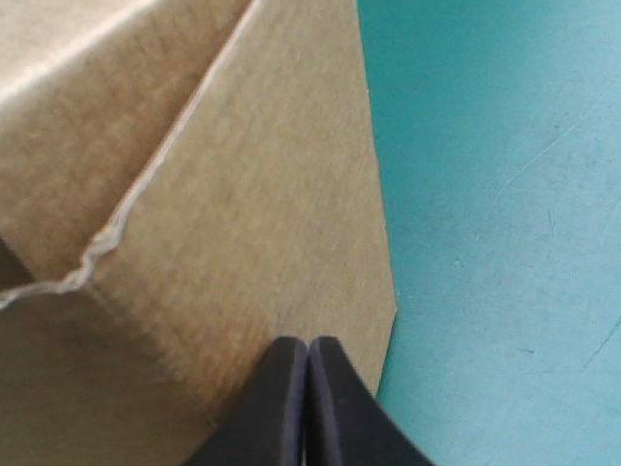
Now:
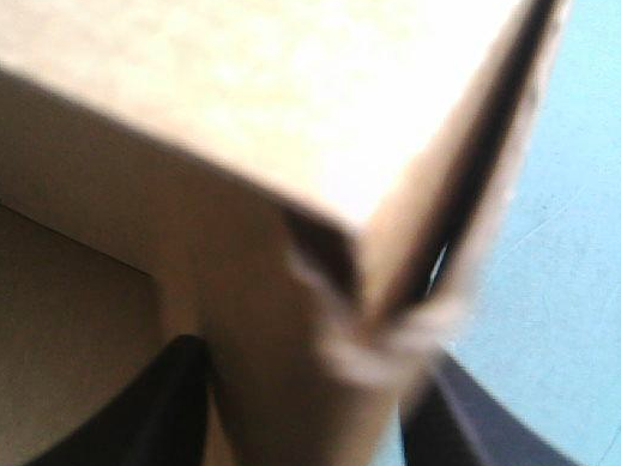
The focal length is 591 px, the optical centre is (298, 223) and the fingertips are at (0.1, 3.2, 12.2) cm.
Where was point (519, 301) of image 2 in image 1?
[524, 218]
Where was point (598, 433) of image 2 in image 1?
[596, 329]
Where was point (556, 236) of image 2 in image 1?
[567, 152]
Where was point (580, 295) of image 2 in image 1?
[587, 205]
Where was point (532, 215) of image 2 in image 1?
[543, 135]
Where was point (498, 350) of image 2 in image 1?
[499, 264]
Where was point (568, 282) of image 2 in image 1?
[576, 194]
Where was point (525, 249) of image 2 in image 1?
[534, 169]
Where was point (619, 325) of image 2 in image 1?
out of view
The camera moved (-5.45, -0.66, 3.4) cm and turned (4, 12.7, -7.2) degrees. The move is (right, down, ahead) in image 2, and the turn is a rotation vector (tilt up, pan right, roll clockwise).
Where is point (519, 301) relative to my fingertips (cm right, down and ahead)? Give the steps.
Match in image 1: (524, 218)
Lens distortion: small
With the camera's turn undone = (524, 218) rotated by (-4, -12.7, 7.2) degrees = (381, 277)
Parallax in x = 381 − 519 = -138 px
Pixels from centre = 381 − 298 = 83 px
Depth = (focal length × move right − pixels from centre × move ahead) / parallax = (591 × (-5.45) − 83 × 3.4) / (-138) = (-3220.95 − 282.2) / (-138) = -3503.15 / (-138) = 25.4 cm
Right of the camera = (x − centre x) × depth / focal length = (519 − 298) × 25.4 / 591 = 9.5 cm
Down from the camera = (y − centre y) × depth / focal length = (301 − 223) × 25.4 / 591 = 3.4 cm
From the fingertips = (right, down, depth) − fingertips = (9.5, 3.4, 25.4) − (0.1, 3.2, 12.2) = (9.4, 0.2, 13.2) cm
Is that point where the fingertips would close? no
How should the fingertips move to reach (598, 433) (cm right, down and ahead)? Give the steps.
Match in image 1: (596, 329)
Lens distortion: small
With the camera's turn undone = (596, 329) rotated by (-4, -12.7, 7.2) degrees = (433, 389)
Parallax in x = 433 − 598 = -165 px
Pixels from centre = 433 − 298 = 135 px
Depth = (focal length × move right − pixels from centre × move ahead) / parallax = (591 × (-5.45) − 135 × 3.4) / (-165) = (-3220.95 − 459) / (-165) = -3679.95 / (-165) = 22.3 cm
Right of the camera ≈ 11.2 cm
Down from the camera ≈ 7.8 cm
From the fingertips = (right, down, depth) − fingertips = (11.2, 7.8, 22.3) − (0.1, 3.2, 12.2) = (11.1, 4.6, 10.1) cm
Is that point where the fingertips would close? no
